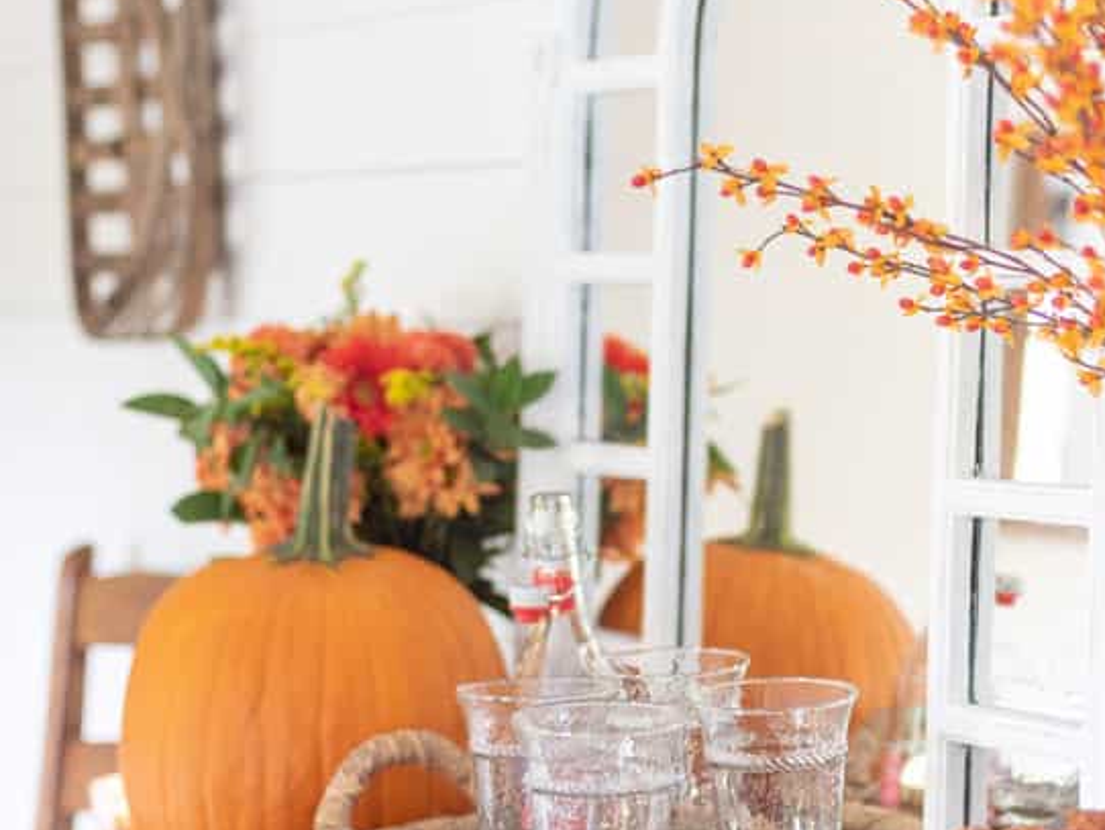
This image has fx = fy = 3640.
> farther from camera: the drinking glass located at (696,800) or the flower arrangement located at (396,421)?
flower arrangement
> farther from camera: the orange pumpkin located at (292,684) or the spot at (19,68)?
spot at (19,68)
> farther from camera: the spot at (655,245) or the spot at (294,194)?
spot at (294,194)
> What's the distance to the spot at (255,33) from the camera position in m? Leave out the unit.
3.04
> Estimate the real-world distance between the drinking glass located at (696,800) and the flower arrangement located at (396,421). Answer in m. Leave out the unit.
0.55
